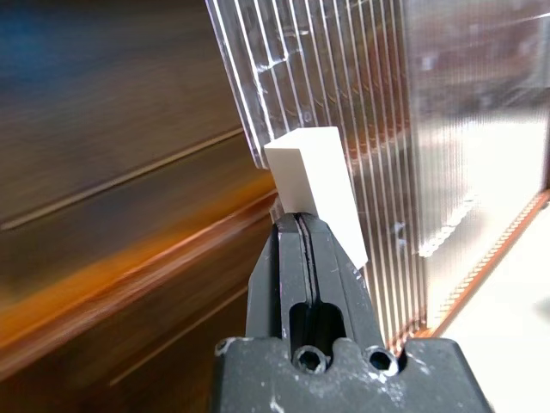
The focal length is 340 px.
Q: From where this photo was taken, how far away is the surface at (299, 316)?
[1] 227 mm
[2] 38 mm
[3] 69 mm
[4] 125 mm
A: 3
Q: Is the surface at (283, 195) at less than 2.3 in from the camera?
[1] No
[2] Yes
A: 1
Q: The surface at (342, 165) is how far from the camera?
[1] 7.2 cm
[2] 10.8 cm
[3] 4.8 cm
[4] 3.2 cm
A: 2
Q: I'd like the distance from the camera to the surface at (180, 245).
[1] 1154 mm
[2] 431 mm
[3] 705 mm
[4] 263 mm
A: 4
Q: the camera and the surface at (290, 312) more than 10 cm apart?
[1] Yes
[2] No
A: 2
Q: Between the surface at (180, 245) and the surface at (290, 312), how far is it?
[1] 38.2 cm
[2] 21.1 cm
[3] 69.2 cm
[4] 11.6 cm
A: 2
